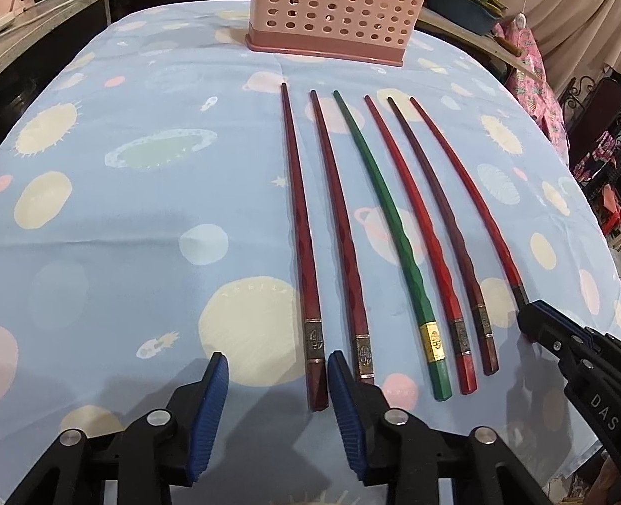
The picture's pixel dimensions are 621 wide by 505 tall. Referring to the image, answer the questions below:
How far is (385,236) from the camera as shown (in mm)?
173

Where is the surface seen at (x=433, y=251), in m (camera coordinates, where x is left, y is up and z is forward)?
(-0.073, 0.002, 0.172)

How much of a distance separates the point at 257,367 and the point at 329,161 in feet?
0.431

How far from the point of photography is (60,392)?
93mm

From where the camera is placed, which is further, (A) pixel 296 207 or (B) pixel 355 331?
(A) pixel 296 207

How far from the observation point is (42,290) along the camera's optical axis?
0.113 metres

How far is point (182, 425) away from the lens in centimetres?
6.8

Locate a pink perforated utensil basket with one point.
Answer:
(333, 3)

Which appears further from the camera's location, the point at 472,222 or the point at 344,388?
the point at 472,222

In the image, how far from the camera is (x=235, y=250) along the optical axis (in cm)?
14.9

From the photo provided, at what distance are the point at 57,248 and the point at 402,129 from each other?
0.261 metres

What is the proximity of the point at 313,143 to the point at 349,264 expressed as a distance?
93 mm

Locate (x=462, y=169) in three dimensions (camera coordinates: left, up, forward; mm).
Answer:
(-125, 69, 224)

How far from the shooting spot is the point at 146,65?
0.759ft

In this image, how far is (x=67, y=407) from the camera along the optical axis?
3.56 inches

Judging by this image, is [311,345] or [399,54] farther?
[399,54]

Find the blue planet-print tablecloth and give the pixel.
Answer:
(100, 253)

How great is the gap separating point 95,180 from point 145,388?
0.426ft

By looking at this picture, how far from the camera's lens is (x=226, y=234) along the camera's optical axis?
0.498 feet
